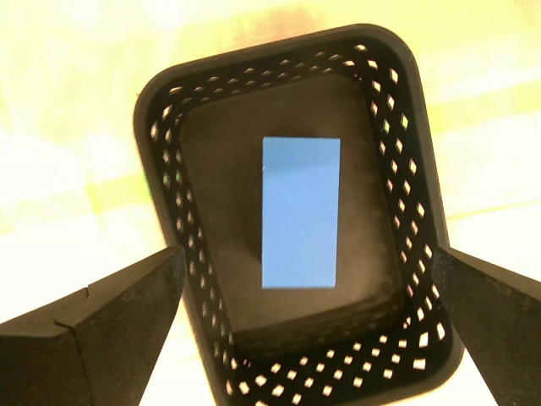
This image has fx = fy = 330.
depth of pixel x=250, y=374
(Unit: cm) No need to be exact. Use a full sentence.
The depth of pixel x=250, y=374 is 21 cm.
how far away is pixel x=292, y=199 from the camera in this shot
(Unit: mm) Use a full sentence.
Pixel x=292, y=199 appears at a camera distance of 174 mm.
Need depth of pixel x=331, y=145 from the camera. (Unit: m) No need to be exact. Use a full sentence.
In camera coordinates, pixel x=331, y=145 has a depth of 0.17 m.
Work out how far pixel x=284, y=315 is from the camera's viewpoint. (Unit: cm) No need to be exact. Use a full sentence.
From the viewpoint of this photo, pixel x=284, y=315 is 23 cm away.
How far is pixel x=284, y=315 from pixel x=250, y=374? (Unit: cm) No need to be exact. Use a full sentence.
The direct distance between pixel x=284, y=315 and pixel x=250, y=374 works out to 4 cm.
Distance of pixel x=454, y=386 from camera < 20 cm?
no
